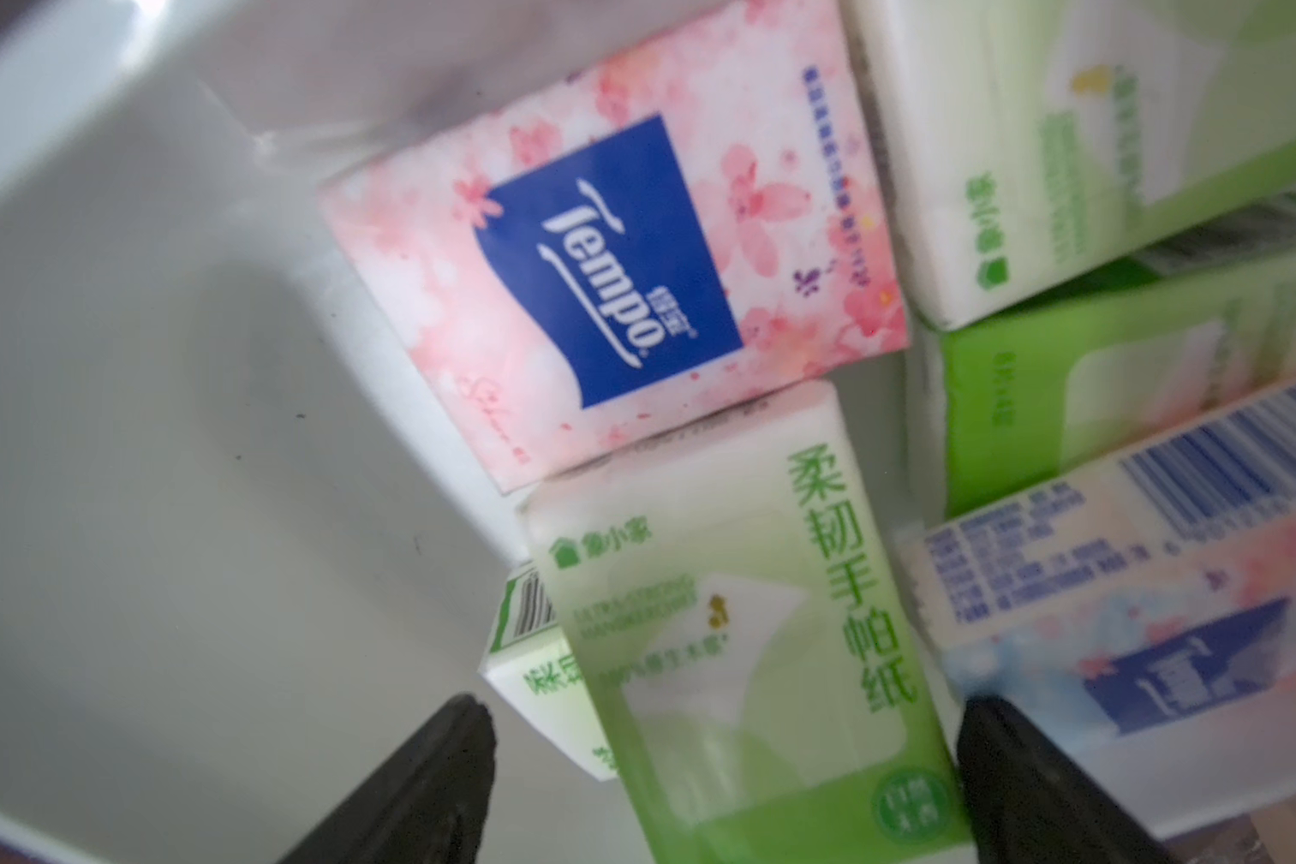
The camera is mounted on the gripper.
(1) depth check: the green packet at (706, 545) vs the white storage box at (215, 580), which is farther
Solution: white storage box
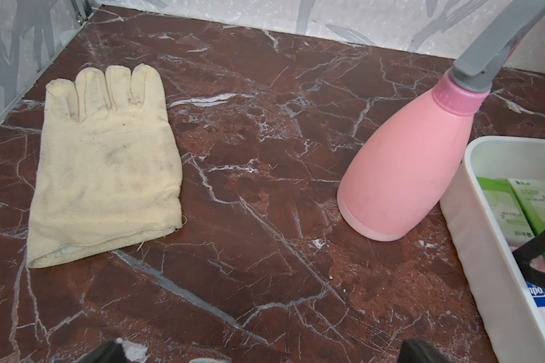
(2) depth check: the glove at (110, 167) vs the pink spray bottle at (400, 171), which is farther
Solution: glove
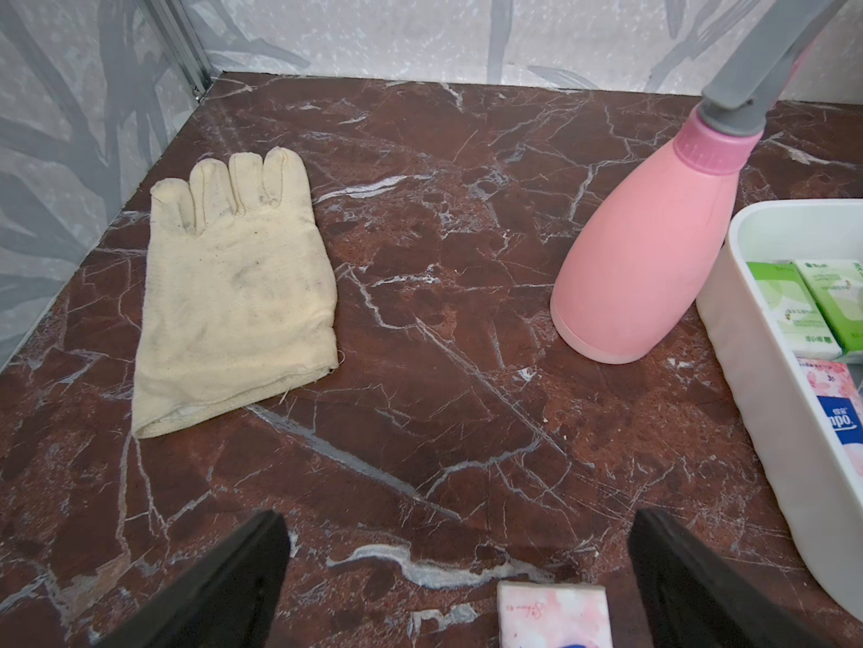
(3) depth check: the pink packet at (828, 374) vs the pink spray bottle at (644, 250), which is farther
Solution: pink packet
